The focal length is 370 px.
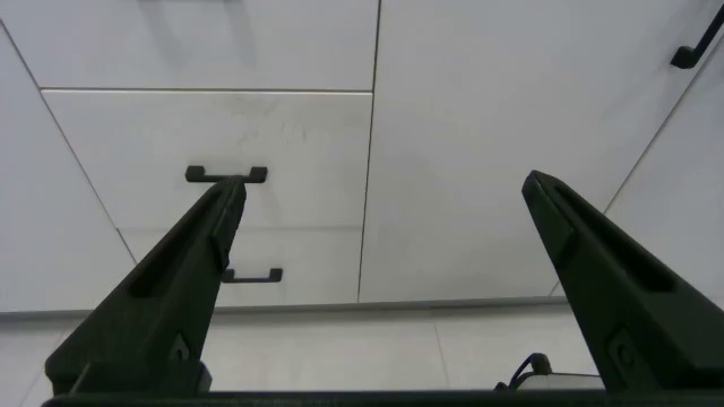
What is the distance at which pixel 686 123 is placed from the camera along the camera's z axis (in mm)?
490

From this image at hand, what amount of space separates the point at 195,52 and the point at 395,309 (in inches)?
23.99

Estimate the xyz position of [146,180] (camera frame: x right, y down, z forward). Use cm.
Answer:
(-28.6, -3.9, 49.7)

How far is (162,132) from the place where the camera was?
1.481ft

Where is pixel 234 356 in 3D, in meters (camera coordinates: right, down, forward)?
(-0.244, 0.289, 0.724)

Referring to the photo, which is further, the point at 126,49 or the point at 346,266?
the point at 346,266

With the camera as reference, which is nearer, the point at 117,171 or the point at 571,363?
the point at 117,171

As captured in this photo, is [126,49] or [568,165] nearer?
[126,49]

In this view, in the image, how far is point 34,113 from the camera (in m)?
0.432

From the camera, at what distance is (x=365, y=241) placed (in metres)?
0.588

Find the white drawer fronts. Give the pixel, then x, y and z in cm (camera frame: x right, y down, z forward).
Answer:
[205, 158], at (-19.8, -6.5, 47.6)

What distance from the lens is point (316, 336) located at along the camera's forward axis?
0.751m

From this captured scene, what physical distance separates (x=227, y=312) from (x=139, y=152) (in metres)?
0.410

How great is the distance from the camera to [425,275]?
0.655m

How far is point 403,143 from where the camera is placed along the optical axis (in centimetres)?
47.2

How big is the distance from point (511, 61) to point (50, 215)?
653mm

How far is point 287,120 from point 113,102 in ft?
0.651

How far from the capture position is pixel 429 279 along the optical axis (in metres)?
0.663
